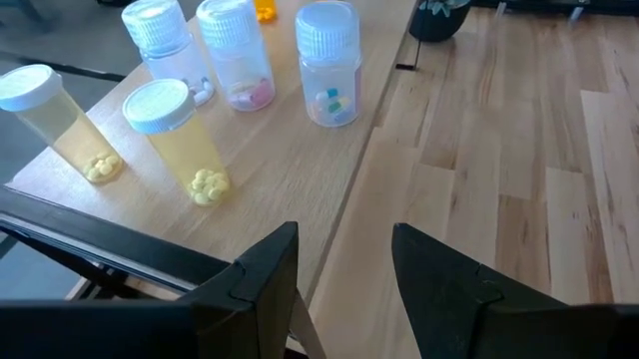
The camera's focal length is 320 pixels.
The spot at (x=602, y=178) is how far from the camera, in meters?
Answer: 0.326 m
Which is the more faraway one, the spot at (x=138, y=160) or the spot at (x=556, y=144)?
Answer: the spot at (x=556, y=144)
Which is closer to the camera if you compare the spot at (x=193, y=232) and the spot at (x=189, y=118)?
Answer: the spot at (x=189, y=118)
what is distance between the spot at (x=193, y=232) and the spot at (x=459, y=110)
I need it in meters.
Answer: 0.360 m
For this image, determine the depth of the spot at (x=112, y=194). I need it in meters.
Answer: 0.178 m
